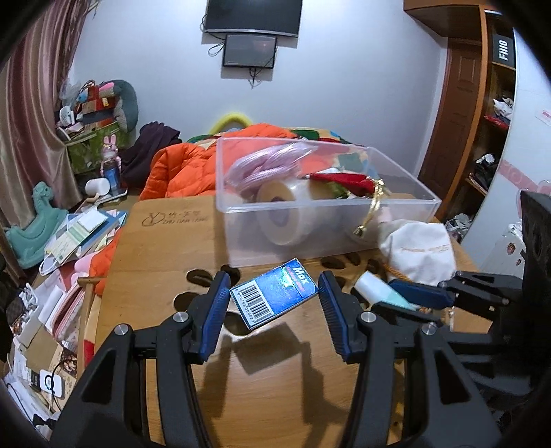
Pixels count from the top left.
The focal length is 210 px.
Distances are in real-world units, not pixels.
Measure how far point x=284, y=189 and point x=233, y=216 are from each other.

6 centimeters

which is deeper point x=209, y=108 or point x=233, y=216

point x=209, y=108

Is the distance from the camera to point x=340, y=133 smaller than the distance from the camera to point x=433, y=268? True or false?

false

What's the camera depth reading for point x=284, y=189?

19 centimeters

